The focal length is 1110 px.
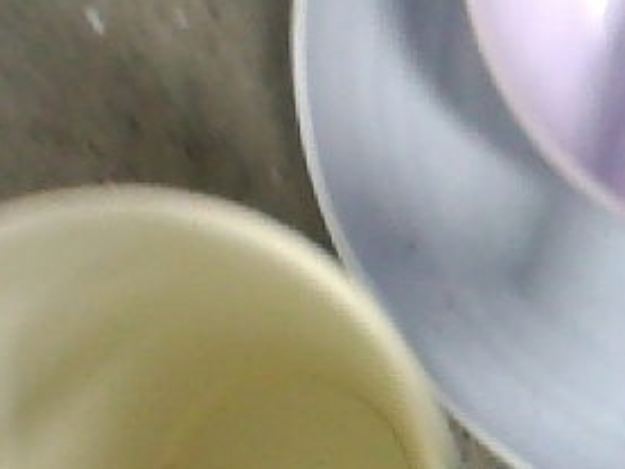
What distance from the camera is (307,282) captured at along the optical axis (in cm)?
14.7

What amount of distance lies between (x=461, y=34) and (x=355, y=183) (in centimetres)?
4.6

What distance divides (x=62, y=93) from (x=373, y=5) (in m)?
0.083

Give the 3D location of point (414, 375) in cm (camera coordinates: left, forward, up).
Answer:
(-1.2, 13.6, -1.8)

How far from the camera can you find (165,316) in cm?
19.2

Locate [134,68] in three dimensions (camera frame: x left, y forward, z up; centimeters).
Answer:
(4.3, 27.9, 4.0)

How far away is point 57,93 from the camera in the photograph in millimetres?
282

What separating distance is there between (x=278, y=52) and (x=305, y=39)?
3.2 cm

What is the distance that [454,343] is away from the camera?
0.775 feet

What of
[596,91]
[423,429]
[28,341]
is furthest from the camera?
[596,91]

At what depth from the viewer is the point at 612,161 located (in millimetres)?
215

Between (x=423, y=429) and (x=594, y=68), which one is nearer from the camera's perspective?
(x=423, y=429)

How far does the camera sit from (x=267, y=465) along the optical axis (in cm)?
25.0

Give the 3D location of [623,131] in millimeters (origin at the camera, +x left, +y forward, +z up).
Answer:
(-66, 232, 22)

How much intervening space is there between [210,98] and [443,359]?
0.292 ft

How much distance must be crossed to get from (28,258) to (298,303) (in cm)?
3.9

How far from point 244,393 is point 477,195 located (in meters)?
0.069

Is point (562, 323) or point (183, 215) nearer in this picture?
point (183, 215)

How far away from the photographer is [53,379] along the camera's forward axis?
0.190m

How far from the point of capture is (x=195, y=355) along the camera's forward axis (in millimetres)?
213

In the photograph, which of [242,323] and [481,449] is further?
[481,449]

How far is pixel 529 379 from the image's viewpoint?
0.237 meters

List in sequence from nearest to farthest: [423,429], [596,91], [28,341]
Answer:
[423,429], [28,341], [596,91]
